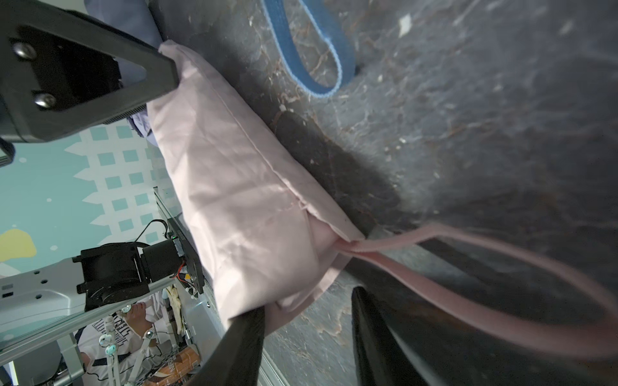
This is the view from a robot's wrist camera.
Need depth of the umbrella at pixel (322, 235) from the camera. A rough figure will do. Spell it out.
Eight centimetres.

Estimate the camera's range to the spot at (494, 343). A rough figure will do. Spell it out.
Seven centimetres.

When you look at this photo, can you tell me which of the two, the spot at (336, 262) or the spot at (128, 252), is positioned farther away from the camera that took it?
The spot at (128, 252).

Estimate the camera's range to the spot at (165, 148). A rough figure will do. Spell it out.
Twelve centimetres.

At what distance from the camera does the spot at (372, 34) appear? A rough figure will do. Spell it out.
Seven centimetres.

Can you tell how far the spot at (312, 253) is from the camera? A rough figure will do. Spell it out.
Eight centimetres.

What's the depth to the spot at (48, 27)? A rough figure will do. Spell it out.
Eleven centimetres.

